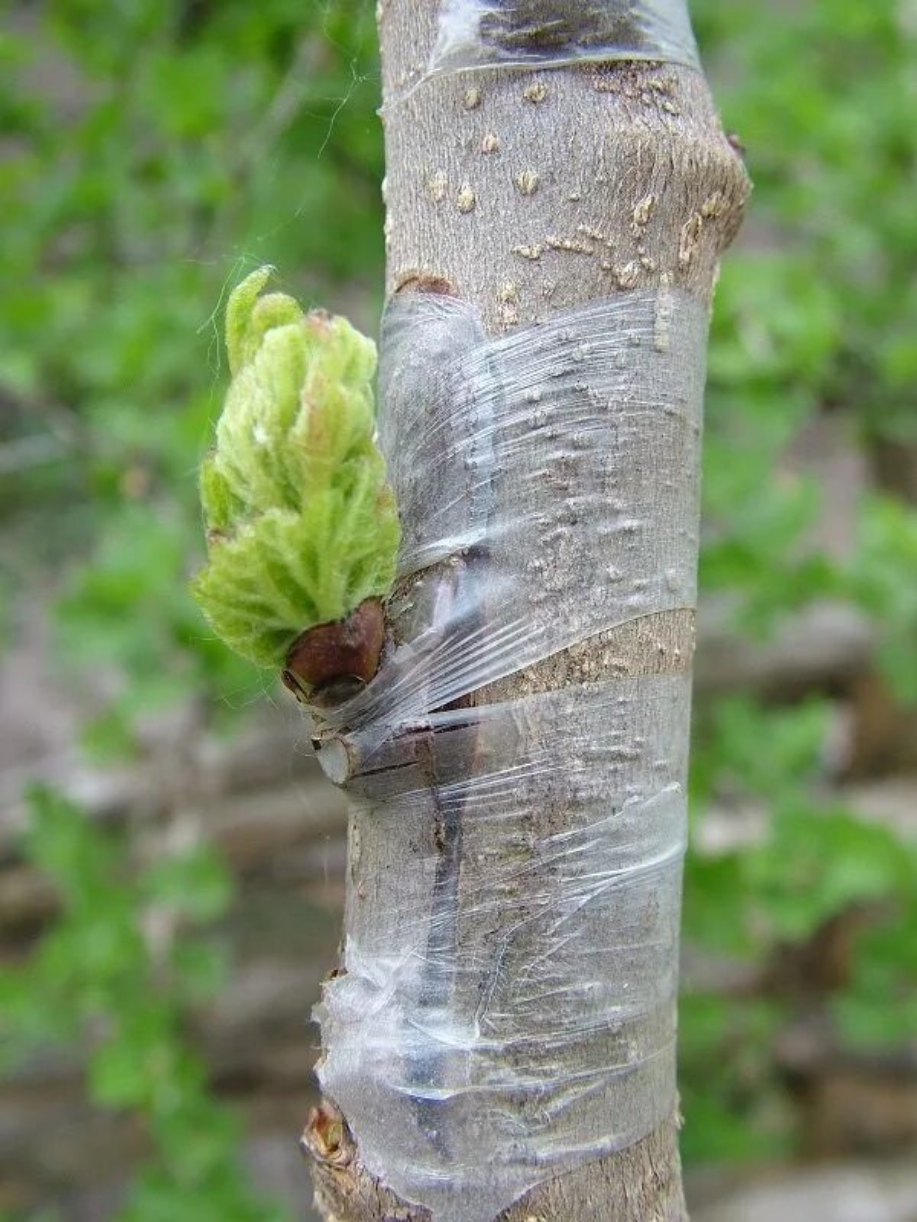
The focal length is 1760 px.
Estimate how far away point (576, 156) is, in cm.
11.9
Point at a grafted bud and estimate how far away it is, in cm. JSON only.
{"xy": [294, 478], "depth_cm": 10.8}
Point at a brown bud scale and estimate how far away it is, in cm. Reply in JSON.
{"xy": [336, 651], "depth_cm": 11.5}
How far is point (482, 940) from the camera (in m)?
0.116
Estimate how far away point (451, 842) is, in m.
0.117
